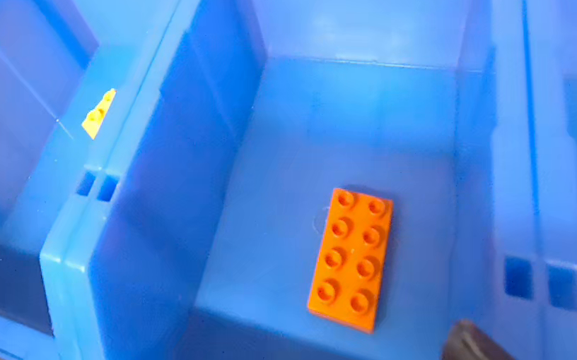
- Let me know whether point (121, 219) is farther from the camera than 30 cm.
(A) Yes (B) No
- B
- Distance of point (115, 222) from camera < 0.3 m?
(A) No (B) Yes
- B
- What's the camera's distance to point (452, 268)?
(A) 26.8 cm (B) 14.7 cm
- A
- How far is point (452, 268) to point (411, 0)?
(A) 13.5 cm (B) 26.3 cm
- A
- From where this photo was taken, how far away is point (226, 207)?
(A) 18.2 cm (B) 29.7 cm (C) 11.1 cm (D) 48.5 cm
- B
